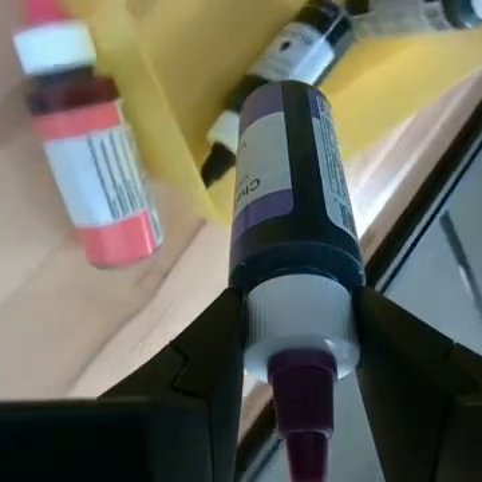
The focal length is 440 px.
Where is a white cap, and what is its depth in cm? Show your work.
Pixel: (55, 47)
Opposite edges: (17, 54), (91, 39)
Size in the image = sqrt((91 - 17)^2 + (54 - 39)^2) = 76 px
True size: about 2.7 cm
Depth = focal length * true size / size in the image = 440 * 2.7 / 76 = 15.6 cm
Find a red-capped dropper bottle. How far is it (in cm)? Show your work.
Pixel: (72, 98)
Opposite edges: (45, 143), (122, 116)
Size in the image = sqrt((122 - 45)^2 + (143 - 116)^2) = 82 px
True size: about 3.1 cm
Depth = focal length * true size / size in the image = 440 * 3.1 / 82 = 16.6 cm
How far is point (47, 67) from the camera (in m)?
0.159
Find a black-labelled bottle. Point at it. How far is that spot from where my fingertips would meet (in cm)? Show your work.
Where the fingertips would meet: at (307, 312), depth: about 10.9 cm
Black-labelled bottle: at (296, 263), depth: about 10.3 cm
Ahead = object depth - fingertip depth = 10.3 - 10.9 = -0.6 cm
Right of the fingertips: about -0.3 cm
Down from the fingertips: about -1.3 cm
Straight-line distance = sqrt(ahead^2 + right^2 + down^2) = sqrt((-0.6)^2 + (-0.3)^2 + (-1.3)^2) = 1.5 cm
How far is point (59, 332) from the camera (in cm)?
20.9
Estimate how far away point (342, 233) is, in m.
0.108
